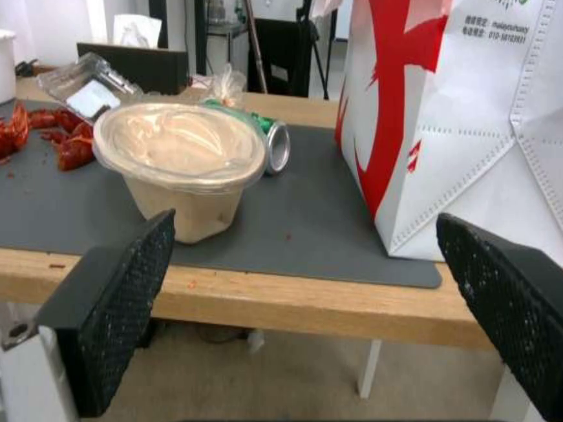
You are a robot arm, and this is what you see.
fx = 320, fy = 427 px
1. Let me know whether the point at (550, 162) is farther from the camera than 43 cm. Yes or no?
No
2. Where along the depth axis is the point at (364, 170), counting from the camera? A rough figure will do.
Roughly 37 cm.
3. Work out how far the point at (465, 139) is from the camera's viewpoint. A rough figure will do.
About 27 cm from the camera.
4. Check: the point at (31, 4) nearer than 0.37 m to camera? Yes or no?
No
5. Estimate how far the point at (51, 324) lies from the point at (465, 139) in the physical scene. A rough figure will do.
It's about 30 cm.
